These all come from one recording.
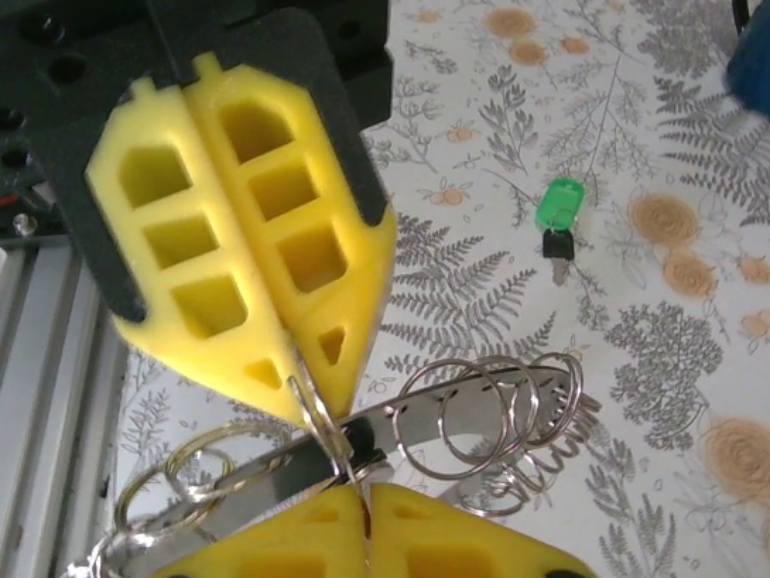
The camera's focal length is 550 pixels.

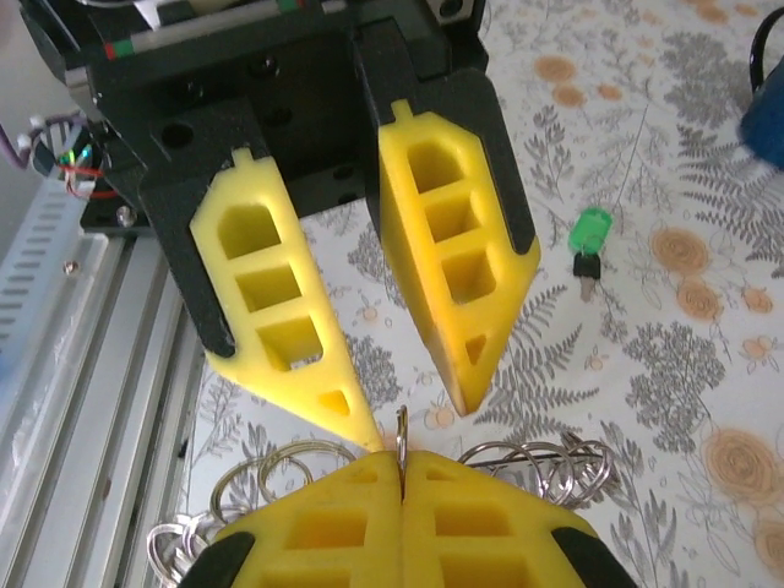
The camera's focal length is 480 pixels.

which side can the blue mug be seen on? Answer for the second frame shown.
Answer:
right
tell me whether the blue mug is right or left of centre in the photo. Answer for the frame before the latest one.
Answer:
right
